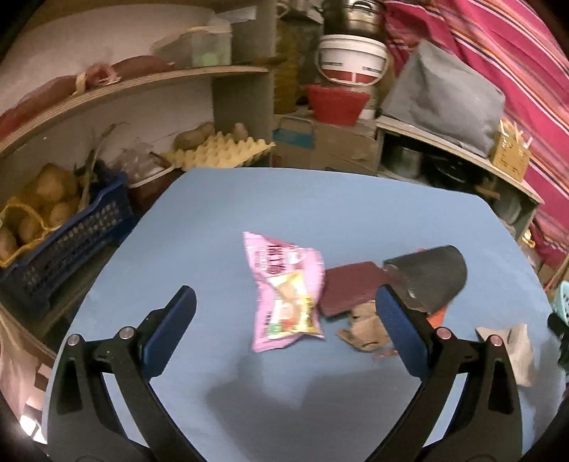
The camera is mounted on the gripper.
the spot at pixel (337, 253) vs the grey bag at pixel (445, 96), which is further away The grey bag at pixel (445, 96).
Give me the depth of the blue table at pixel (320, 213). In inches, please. Approximately 12 in.
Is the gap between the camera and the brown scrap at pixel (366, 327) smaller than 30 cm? Yes.
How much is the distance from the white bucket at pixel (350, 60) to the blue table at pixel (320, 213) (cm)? Approximately 76 cm.
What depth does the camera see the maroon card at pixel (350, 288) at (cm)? Approximately 20 cm.
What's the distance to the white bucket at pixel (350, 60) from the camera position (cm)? Approximately 66 cm.
